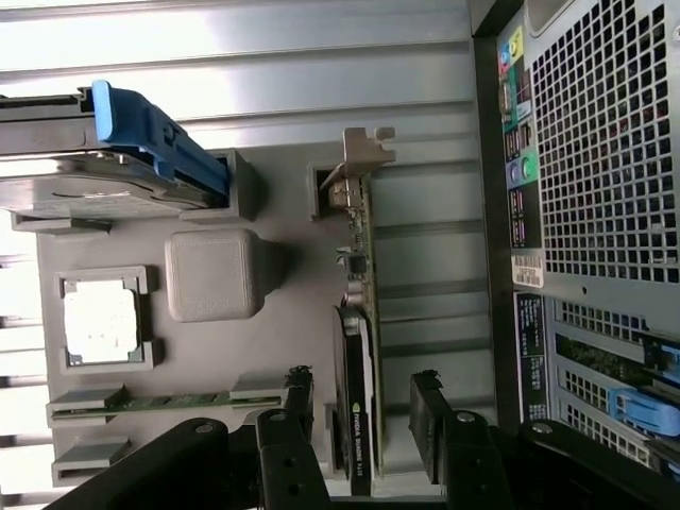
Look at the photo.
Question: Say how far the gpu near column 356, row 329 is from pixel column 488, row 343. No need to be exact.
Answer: I'd say 0.12 m.

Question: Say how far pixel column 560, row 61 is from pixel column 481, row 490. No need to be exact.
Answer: I'd say 0.20 m.

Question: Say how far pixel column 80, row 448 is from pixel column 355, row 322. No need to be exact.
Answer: I'd say 0.20 m.

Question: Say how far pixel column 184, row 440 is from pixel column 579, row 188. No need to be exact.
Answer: I'd say 0.19 m.

